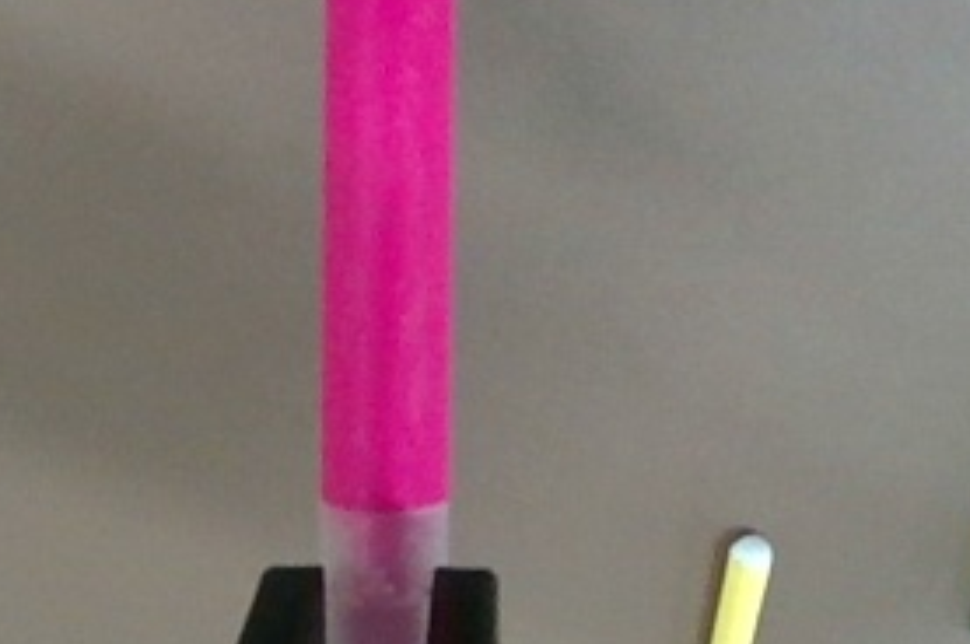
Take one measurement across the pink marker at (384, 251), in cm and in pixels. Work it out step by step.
Real size ≈ 1.4 cm
Edge pixels: (323, 251), (453, 252)
Apparent size = √((453 − 323)² + (252 − 251)²) = 130 px
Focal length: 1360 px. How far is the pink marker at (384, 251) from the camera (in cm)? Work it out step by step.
Depth = focal length × real size / apparent size = 1360 × 1.4 / 130 = 14.6 cm
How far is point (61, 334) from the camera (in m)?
0.39
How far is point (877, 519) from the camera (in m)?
0.52
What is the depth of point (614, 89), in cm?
38.5
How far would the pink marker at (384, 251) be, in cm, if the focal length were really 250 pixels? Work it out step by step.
Depth = focal length × real size / apparent size = 250 × 1.4 / 130 = 2.7 cm
